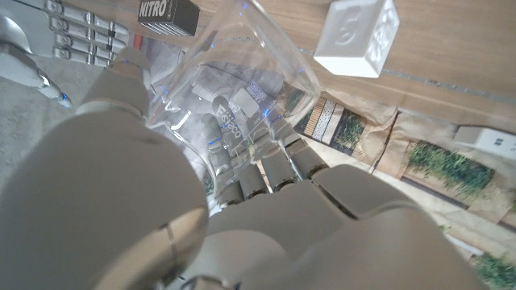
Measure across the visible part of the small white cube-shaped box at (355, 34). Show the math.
True size ≈ 7.1 cm
Edge pixels: (325, 24), (390, 46)
Size in pixels = √((390 − 325)² + (46 − 24)²) = 69 px
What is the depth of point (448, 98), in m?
0.343
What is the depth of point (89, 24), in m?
0.313
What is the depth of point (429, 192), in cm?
52.4
